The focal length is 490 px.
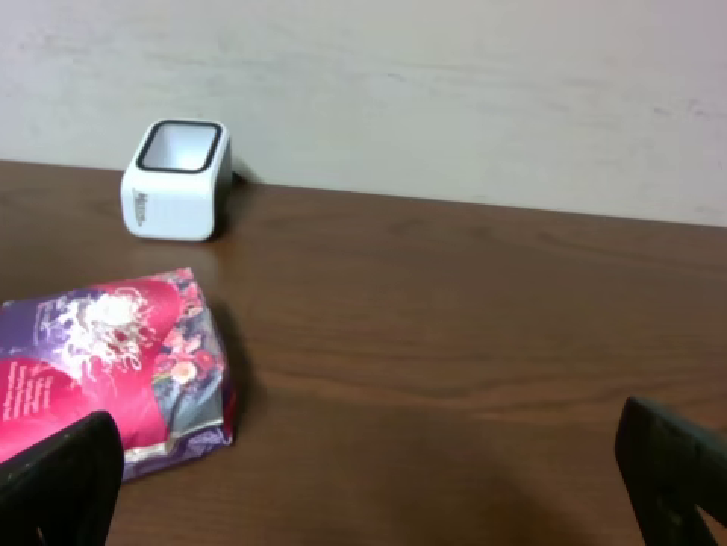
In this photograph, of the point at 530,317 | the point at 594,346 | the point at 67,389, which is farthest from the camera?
the point at 530,317

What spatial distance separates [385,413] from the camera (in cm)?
31.8

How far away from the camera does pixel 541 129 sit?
0.56 meters

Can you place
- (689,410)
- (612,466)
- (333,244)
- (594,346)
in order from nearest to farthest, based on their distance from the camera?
(612,466)
(689,410)
(594,346)
(333,244)

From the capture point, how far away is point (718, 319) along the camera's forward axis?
17.30 inches

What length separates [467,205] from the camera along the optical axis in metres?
0.61

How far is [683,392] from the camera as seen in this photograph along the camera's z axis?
35.5 centimetres

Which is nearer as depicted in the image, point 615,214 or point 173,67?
point 173,67

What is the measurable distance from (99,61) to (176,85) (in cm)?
9.1

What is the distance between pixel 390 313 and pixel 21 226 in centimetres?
38.2

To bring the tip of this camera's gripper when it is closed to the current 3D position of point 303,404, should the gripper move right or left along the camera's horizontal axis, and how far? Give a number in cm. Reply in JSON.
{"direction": "left", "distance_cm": 3.8}

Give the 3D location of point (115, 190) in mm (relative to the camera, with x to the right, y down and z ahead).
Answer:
(-291, -97, 572)

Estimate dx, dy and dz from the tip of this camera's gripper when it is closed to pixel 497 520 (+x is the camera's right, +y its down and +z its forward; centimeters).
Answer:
(7.2, 9.6, 16.4)

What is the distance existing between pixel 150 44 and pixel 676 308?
605mm

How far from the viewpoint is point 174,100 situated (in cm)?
57.5

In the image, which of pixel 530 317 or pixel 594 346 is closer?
pixel 594 346

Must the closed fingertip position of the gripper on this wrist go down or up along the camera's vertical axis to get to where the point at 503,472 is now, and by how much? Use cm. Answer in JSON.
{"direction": "down", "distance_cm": 8.1}

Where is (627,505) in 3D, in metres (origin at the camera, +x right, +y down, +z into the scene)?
(0.147, 0.129, 0.273)

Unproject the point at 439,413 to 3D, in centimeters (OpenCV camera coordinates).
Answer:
(5.0, 9.1, 32.0)

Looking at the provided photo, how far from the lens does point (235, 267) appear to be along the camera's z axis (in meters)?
0.45

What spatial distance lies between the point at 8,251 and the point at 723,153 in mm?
761

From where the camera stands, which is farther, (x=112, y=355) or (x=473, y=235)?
(x=473, y=235)

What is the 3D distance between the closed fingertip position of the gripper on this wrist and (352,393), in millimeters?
239

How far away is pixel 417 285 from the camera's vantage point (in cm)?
44.8

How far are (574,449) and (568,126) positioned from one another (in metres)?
0.39

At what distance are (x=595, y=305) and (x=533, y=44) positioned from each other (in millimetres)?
282

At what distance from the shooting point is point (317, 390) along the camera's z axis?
0.33 m
